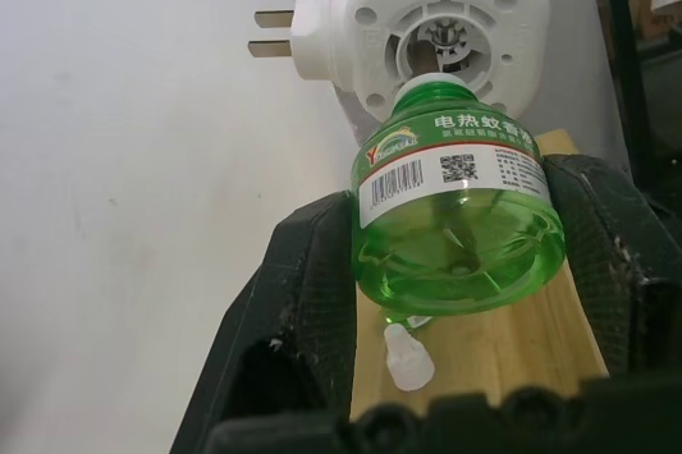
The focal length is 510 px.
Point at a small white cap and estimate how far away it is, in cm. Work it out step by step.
Pixel: (404, 358)
Endpoints: (391, 323), (420, 387)
Span in pixels = sqrt((420 - 391)**2 + (387 - 323)**2) = 70 px
Real span ~ 4.6 cm
Distance = focal length * real span / span in pixels = 510 * 4.6 / 70 = 33.5 cm
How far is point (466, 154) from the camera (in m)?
0.093
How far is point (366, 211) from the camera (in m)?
0.097
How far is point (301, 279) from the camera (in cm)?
7.0
